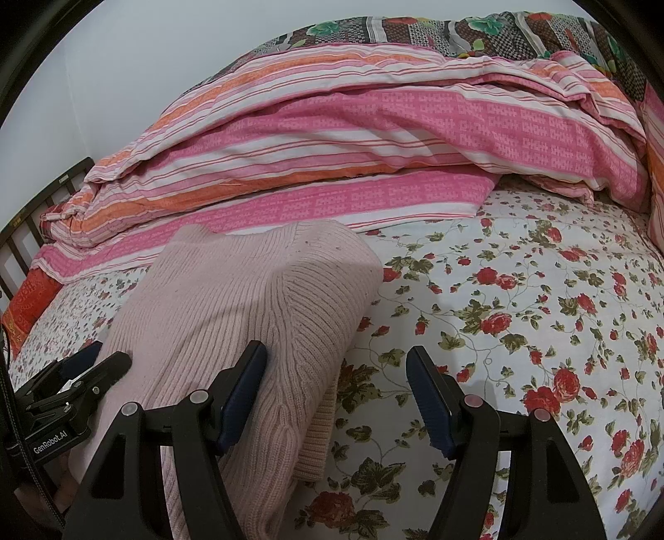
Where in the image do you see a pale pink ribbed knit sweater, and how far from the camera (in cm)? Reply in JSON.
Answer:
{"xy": [248, 299], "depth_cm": 13.7}

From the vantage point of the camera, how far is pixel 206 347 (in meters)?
0.119

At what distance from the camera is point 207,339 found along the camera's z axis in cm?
12.3

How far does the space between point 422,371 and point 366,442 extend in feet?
0.156

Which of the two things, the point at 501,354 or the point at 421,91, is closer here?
the point at 501,354

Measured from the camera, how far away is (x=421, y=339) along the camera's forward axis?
5.60 inches

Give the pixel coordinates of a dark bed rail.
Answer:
(16, 220)

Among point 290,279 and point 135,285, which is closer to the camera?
point 290,279

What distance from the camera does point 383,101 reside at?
0.208 metres

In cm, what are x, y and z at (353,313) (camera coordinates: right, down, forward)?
(0.9, 1.6, 13.2)

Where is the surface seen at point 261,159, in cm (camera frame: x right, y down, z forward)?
(-9.2, -15.0, 27.5)

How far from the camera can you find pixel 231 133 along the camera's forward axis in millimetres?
262

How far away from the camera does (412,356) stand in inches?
4.05

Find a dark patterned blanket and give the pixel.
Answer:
[456, 29]

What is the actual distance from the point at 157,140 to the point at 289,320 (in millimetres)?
374

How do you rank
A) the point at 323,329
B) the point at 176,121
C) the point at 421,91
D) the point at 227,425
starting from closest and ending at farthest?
the point at 227,425 → the point at 323,329 → the point at 421,91 → the point at 176,121

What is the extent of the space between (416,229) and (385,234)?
2.9cm

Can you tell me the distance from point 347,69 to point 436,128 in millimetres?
119

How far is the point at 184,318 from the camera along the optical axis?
0.450 feet

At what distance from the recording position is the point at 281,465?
76 millimetres
